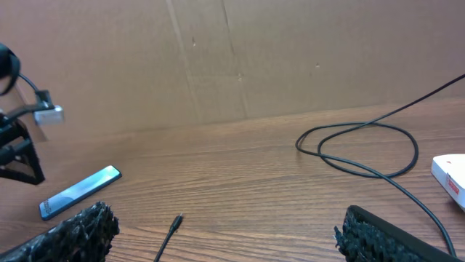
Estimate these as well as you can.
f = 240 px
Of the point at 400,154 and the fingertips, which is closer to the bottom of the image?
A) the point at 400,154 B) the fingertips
B) the fingertips
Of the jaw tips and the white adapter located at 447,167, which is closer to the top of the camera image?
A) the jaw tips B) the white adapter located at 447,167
B) the white adapter located at 447,167
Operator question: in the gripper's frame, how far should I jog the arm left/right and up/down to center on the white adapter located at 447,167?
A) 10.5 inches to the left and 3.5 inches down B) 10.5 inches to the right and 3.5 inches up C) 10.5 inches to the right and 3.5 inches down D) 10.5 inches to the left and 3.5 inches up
C) 10.5 inches to the right and 3.5 inches down
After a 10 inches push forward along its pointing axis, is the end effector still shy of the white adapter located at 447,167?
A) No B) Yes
A) No
